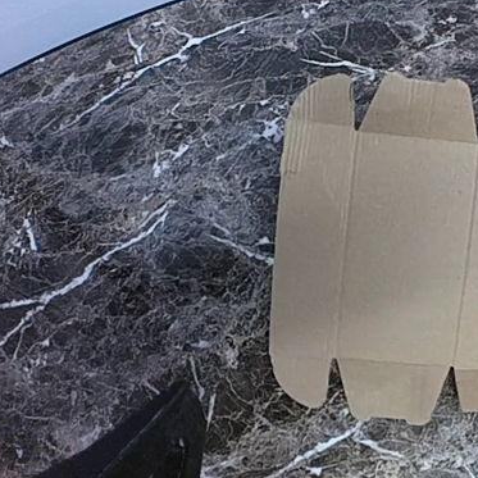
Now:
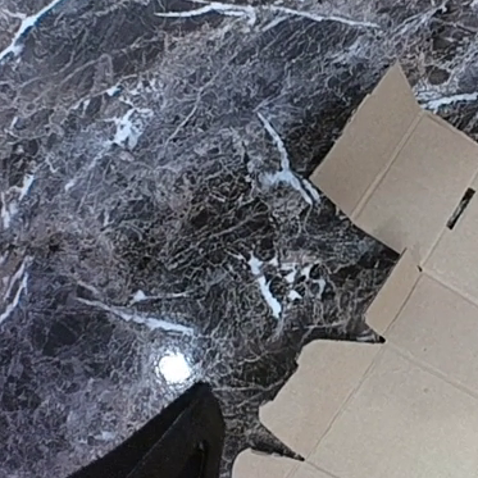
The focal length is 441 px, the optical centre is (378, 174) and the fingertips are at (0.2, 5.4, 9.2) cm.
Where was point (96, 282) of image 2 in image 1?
[230, 226]
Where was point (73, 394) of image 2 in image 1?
[183, 307]
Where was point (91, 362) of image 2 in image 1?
[209, 283]
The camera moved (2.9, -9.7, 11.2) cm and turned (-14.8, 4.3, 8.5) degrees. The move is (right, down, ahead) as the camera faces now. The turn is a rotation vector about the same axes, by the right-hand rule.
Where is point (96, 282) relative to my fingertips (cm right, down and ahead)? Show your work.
In image 1: (230, 226)
Lens distortion: too large to triangulate
Depth by eye ≈ 23.7 cm
Right of the camera ≈ -18.1 cm
Down from the camera ≈ 6.9 cm
From the fingertips = (right, down, depth) − fingertips = (-18.1, 6.9, 23.7) − (0.2, 5.4, 9.2) = (-18.3, 1.5, 14.5) cm
Is that point where the fingertips would close? no
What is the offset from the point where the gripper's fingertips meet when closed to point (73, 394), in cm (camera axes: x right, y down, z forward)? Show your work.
In image 1: (183, 307)
Lens distortion: too large to triangulate
Depth by eye ≈ 21.4 cm
Right of the camera ≈ -19.9 cm
Down from the camera ≈ 14.3 cm
From the fingertips = (right, down, depth) − fingertips = (-19.9, 14.3, 21.4) − (0.2, 5.4, 9.2) = (-20.1, 8.9, 12.2) cm
Is that point where the fingertips would close? no
